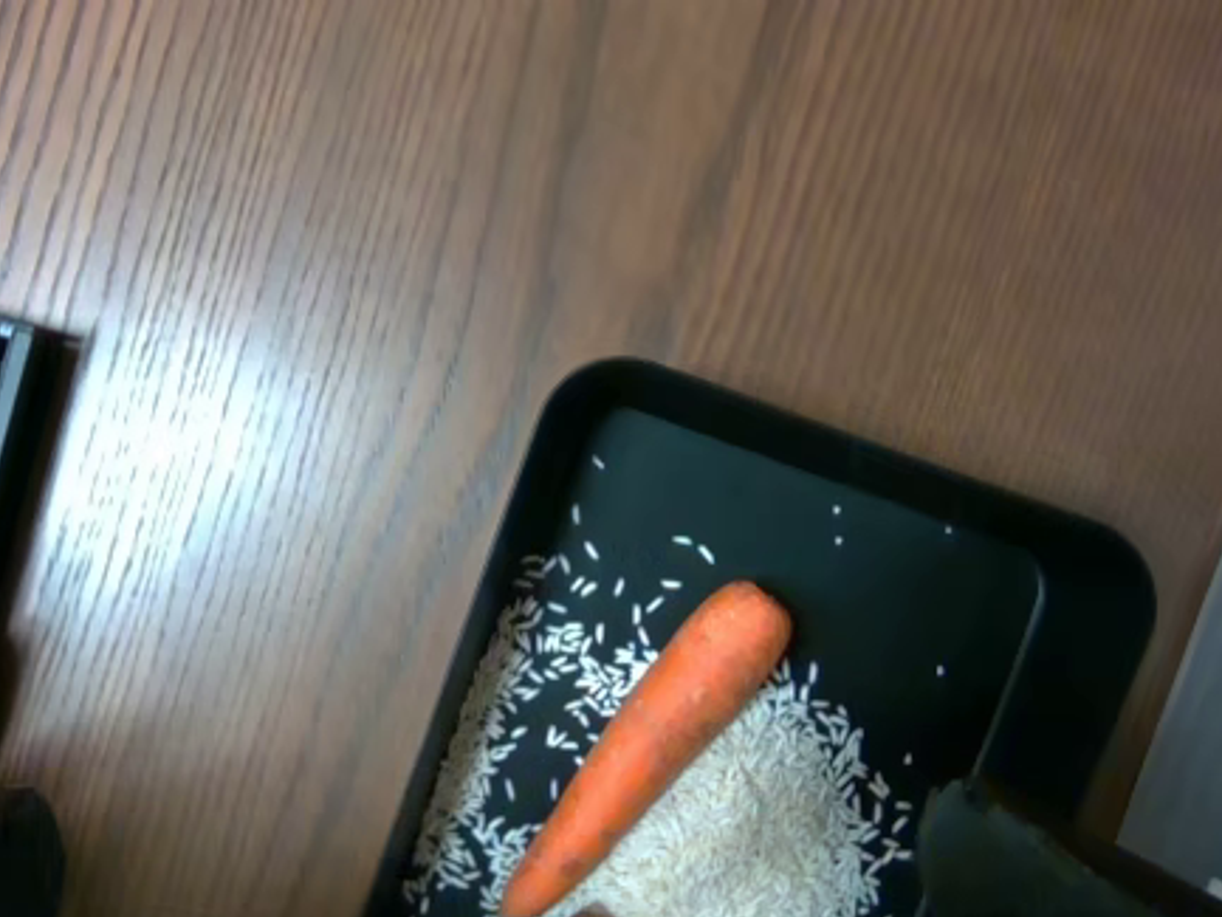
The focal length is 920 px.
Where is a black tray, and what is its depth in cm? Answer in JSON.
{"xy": [972, 605], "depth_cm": 29.8}
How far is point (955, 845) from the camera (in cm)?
9.0
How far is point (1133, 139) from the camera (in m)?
0.292
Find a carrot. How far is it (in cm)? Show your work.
Position in the image: (706, 675)
Edges: (604, 730), (669, 784)
Span in pixels = √((669 − 604)² + (784 − 730)²) = 85 px
Actual span ≈ 2.6 cm
Distance from the camera = focal length × actual span / span in pixels = 920 × 2.6 / 85 = 28.1 cm
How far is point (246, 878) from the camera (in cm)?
31.6
